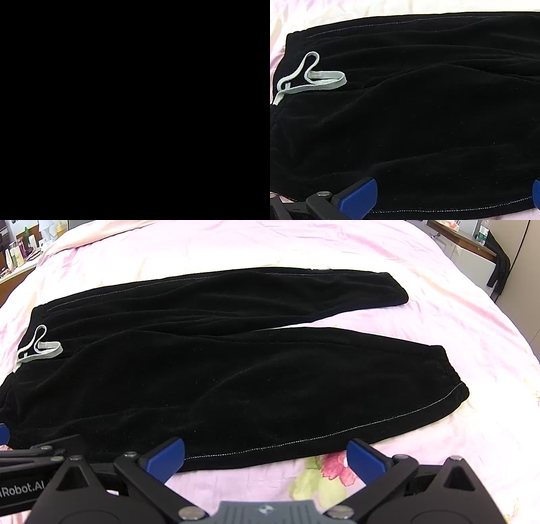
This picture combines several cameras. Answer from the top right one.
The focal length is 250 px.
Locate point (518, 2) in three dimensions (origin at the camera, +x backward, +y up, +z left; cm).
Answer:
(-58.5, 29.8, -29.5)

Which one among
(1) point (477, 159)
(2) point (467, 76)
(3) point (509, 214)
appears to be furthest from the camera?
(2) point (467, 76)

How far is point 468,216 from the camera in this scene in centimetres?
25.4

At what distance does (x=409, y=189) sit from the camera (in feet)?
0.934

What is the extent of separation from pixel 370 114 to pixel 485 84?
175mm

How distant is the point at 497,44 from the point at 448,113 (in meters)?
0.214

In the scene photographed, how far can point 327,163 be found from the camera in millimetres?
329

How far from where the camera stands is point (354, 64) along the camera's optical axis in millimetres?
434

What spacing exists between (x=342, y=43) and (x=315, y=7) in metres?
0.334

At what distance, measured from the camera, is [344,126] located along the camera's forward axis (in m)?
0.350

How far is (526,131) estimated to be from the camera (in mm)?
318

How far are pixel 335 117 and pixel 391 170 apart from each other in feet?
0.389

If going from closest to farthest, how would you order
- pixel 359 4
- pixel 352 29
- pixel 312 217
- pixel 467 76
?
pixel 312 217 → pixel 467 76 → pixel 352 29 → pixel 359 4

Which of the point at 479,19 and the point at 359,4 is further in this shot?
the point at 359,4

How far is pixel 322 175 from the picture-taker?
314 millimetres

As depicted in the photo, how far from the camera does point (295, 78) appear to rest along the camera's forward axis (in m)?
0.423

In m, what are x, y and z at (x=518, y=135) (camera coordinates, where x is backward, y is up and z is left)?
(-0.318, -0.034, -0.154)

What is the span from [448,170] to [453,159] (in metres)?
0.016

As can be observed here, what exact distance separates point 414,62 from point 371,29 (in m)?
0.144

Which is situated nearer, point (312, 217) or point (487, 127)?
point (312, 217)

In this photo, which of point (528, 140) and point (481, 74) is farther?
point (481, 74)

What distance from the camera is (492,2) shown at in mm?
589

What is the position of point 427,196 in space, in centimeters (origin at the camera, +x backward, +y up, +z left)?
(-27.6, -9.9, -2.4)
